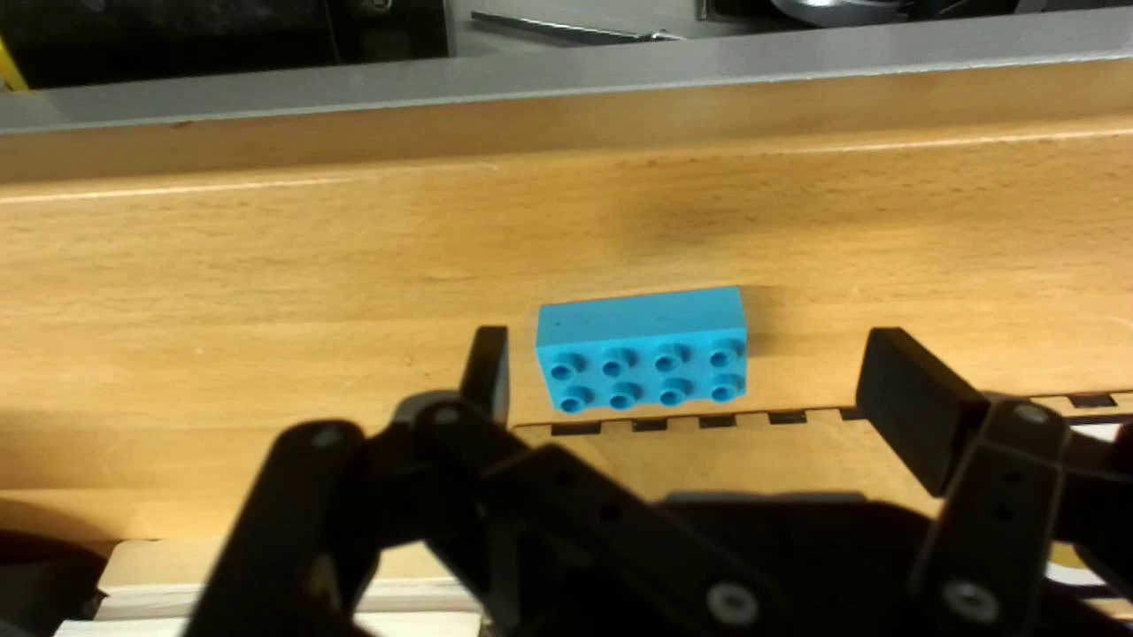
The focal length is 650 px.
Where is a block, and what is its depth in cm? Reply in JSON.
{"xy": [635, 350], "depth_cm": 19.8}
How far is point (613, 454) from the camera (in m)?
0.246
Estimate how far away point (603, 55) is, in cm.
22.6
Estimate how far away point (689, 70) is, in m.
0.207
